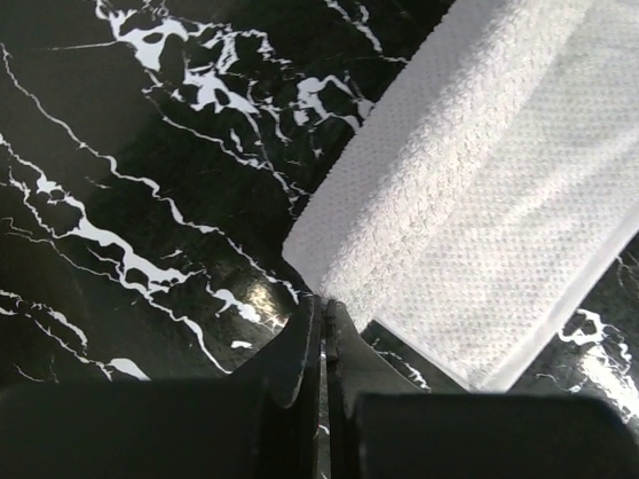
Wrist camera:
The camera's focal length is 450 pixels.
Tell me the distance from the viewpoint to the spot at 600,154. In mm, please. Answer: 246 mm
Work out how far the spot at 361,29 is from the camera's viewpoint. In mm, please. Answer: 231 mm
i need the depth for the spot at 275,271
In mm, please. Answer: 248 mm
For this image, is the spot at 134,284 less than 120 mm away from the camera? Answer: No
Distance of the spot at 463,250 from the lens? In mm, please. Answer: 244 mm
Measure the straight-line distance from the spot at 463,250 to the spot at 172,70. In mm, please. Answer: 179 mm
